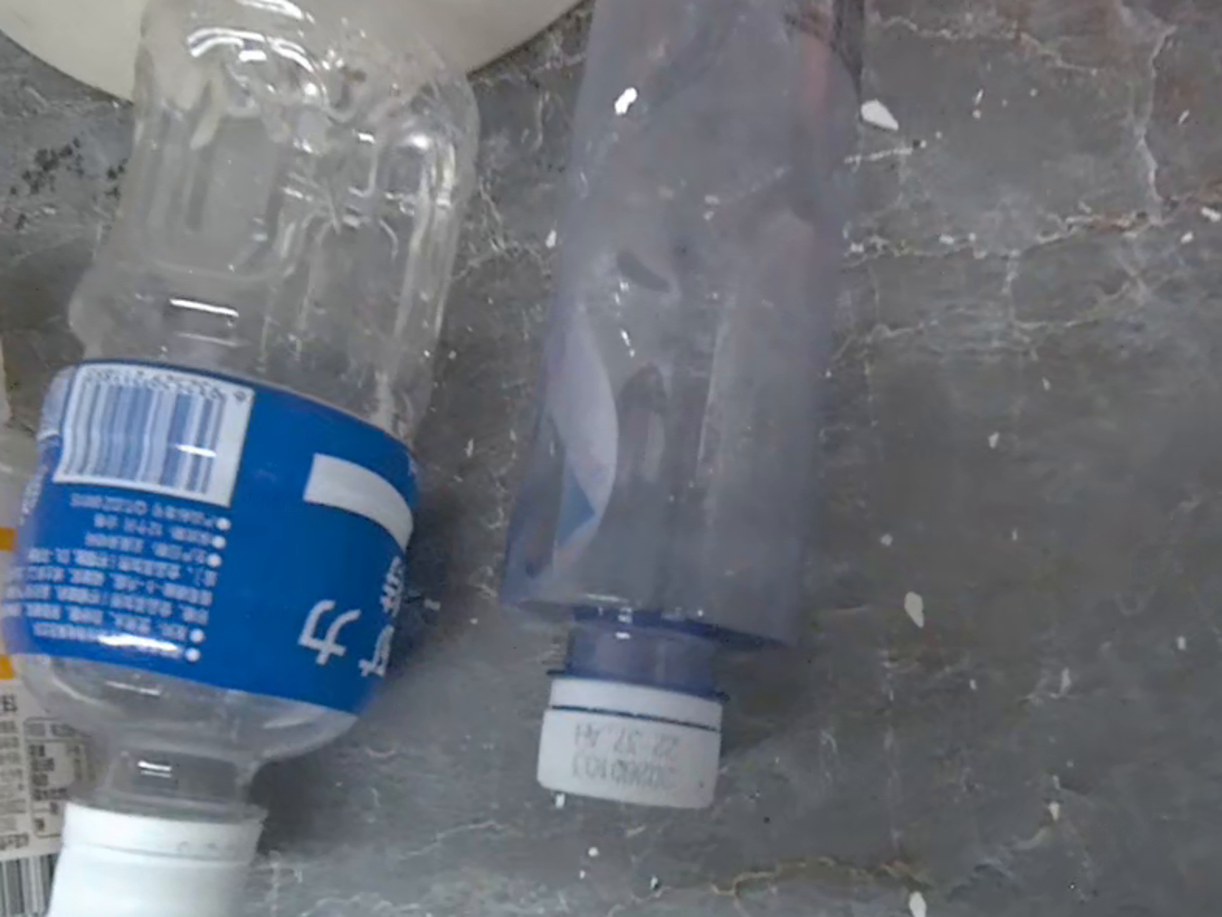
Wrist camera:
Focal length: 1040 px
(1) I need the width of the barcode located at [154, 427]. (Unit: cm) Round it. Answer in JSON.
Solution: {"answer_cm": 2}
(2) Along whichever side is longest, how long is the barcode located at [154, 427], in cm? Round it. Answer in JSON.
Solution: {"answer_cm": 3}
(3) What distance separates the barcode located at [154, 427] from the camera, in cm? Round it. Answer in JSON.
Solution: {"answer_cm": 17}
